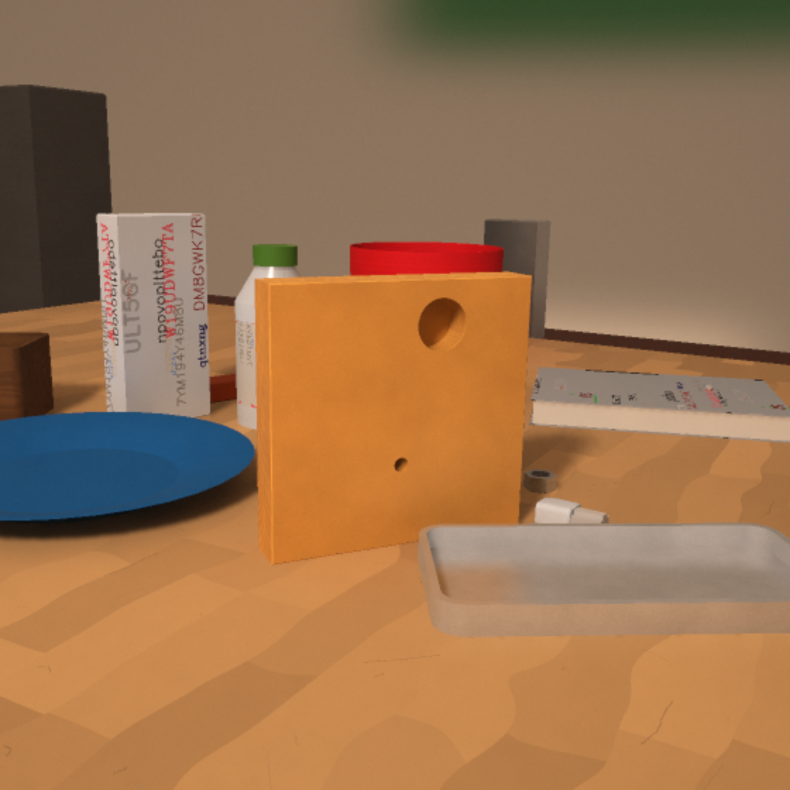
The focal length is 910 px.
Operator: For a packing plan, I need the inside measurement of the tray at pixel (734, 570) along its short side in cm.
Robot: Around 7.5 cm.
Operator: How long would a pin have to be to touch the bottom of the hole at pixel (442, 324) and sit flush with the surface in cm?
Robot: Around 1.5 cm.
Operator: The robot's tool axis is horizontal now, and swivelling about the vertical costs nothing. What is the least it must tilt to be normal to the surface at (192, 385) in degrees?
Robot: Around 0°.
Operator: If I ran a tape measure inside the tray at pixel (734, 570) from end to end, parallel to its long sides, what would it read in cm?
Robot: Around 16.0 cm.
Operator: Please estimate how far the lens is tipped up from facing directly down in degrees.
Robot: Around 77°.
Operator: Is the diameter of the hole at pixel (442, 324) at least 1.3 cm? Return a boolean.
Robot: True
